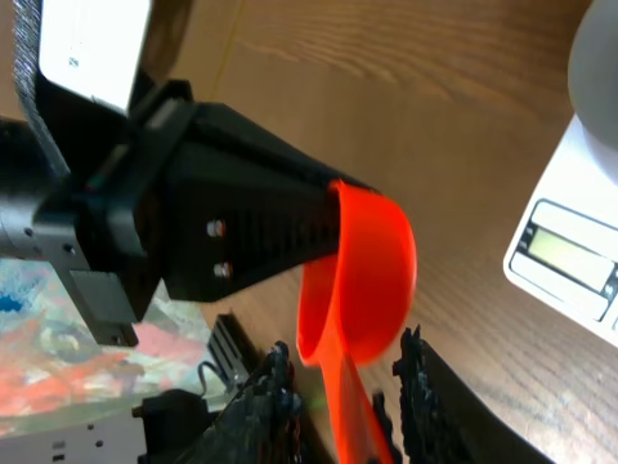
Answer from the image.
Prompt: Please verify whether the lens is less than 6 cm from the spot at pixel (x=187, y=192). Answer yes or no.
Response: no

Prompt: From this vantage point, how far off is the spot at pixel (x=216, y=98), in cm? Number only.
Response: 82.6

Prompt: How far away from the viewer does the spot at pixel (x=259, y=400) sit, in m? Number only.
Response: 0.078

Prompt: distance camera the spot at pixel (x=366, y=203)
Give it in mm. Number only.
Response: 141

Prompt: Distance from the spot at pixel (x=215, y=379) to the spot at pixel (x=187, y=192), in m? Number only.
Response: 0.485

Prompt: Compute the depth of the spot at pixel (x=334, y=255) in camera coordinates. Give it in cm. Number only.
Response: 16.5

